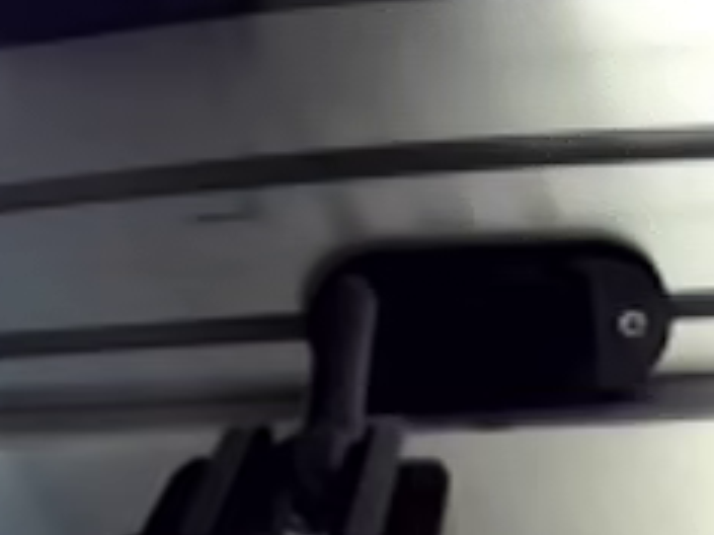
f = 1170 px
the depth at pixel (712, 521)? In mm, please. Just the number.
345
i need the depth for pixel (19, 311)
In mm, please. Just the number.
359
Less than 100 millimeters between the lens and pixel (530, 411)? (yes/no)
no
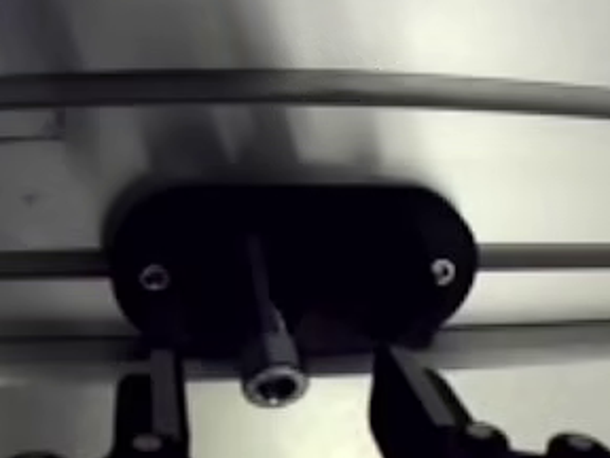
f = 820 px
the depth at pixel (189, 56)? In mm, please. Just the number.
201
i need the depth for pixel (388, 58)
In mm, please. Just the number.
212
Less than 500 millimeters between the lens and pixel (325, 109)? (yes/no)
yes
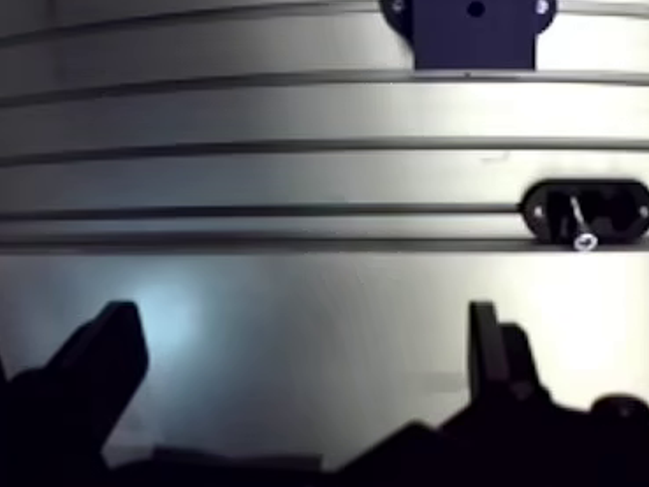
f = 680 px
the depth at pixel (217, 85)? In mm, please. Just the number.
485
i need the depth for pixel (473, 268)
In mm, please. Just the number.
497
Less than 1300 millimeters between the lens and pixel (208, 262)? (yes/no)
yes
